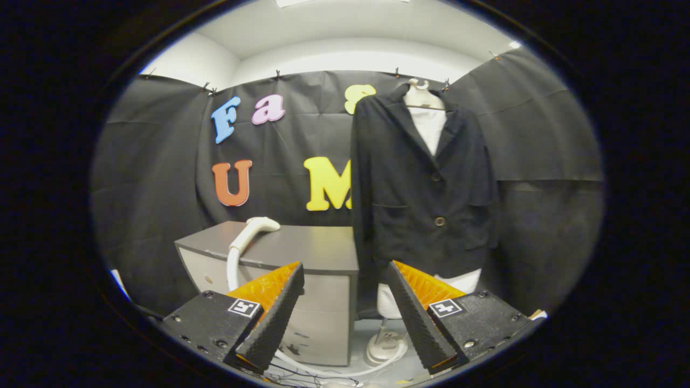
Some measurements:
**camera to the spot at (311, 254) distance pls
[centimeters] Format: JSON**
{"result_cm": 37.2}

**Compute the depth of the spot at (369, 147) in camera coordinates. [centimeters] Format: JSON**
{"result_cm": 41.7}

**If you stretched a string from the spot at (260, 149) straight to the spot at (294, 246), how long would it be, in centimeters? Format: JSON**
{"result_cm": 70.5}

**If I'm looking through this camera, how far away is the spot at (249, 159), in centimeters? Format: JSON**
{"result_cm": 83.0}

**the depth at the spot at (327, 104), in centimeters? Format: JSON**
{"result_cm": 83.7}

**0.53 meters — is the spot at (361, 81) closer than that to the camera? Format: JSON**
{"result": false}

